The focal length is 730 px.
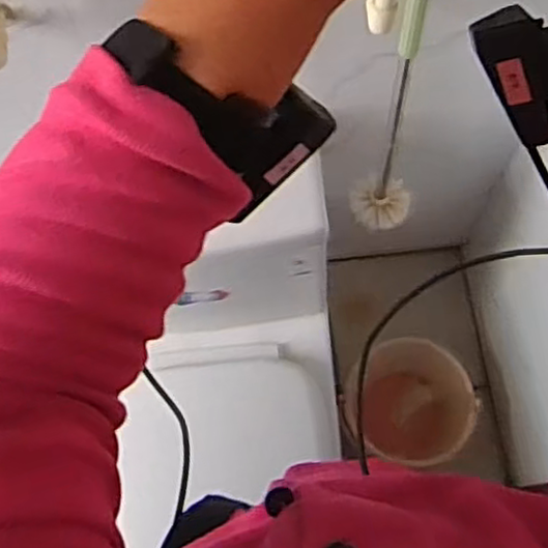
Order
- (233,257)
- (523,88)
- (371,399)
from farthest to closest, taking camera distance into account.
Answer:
(371,399), (233,257), (523,88)

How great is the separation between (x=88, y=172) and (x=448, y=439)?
126.4 centimetres

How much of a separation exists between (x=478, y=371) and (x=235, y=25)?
139.3 centimetres

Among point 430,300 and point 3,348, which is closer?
point 3,348

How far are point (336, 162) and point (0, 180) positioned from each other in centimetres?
85.7

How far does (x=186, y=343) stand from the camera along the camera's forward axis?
1.273 metres

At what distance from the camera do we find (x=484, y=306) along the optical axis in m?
1.500

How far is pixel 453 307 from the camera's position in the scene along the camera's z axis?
1.565 m

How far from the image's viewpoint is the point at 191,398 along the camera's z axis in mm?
1278

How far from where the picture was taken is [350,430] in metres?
1.366

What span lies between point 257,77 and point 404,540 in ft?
0.660

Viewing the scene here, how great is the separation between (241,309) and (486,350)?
57.8 centimetres

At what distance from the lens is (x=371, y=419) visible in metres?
1.488

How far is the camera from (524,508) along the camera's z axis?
334 mm

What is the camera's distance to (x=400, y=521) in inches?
12.96

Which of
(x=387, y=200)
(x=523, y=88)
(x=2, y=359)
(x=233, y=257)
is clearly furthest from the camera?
(x=233, y=257)

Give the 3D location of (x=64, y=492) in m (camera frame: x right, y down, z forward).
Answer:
(-0.072, 0.074, 0.255)

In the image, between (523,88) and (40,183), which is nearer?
(40,183)

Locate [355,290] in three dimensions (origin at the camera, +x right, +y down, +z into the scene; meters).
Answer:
(0.166, 0.032, 1.478)

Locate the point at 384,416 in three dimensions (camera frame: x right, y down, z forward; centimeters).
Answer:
(22.1, 28.2, 147.4)

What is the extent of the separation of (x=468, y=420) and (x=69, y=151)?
4.066ft

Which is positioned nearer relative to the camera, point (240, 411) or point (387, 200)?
point (387, 200)

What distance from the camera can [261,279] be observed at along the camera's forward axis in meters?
1.191
